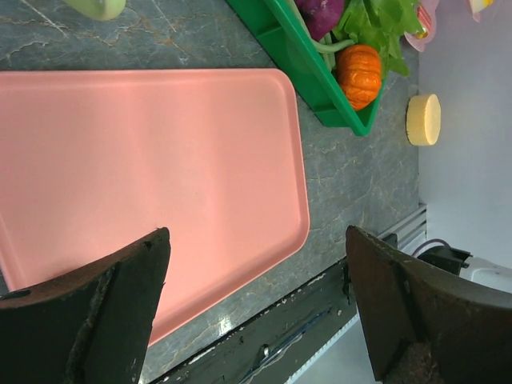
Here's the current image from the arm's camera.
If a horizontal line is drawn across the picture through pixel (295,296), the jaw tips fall above it.
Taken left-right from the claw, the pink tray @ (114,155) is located 11.1 cm left.
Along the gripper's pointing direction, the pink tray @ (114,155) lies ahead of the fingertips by 9.8 cm.
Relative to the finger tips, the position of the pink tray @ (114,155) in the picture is higher.
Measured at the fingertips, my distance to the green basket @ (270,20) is 24.2 cm.
